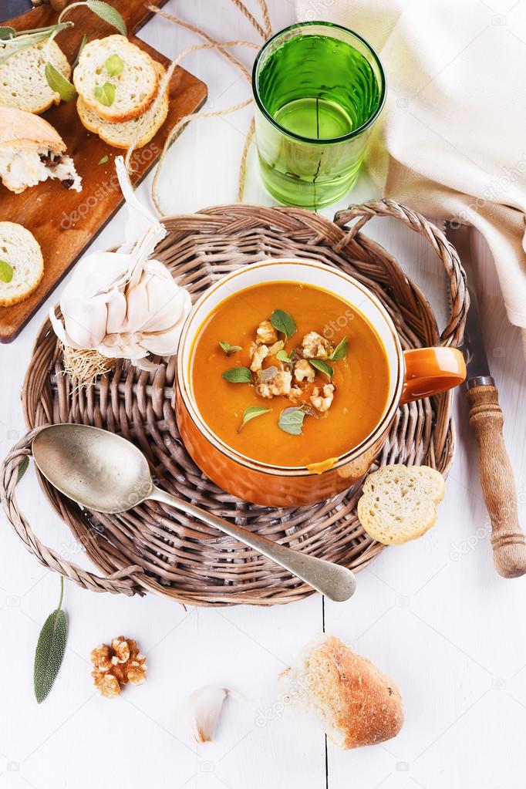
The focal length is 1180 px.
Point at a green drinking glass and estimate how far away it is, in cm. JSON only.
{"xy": [314, 110], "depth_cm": 70.7}
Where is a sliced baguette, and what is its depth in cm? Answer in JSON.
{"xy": [128, 127], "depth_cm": 71.7}
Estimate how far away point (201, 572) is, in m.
0.620
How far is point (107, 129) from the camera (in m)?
0.719
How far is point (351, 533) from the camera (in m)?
0.636
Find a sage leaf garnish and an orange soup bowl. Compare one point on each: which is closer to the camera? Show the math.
Sage leaf garnish: pixel (50, 650), depth ≈ 67.4 cm
Orange soup bowl: pixel (353, 455), depth ≈ 55.7 cm
Compare the depths: 55.7 < 67.4
Closer: orange soup bowl
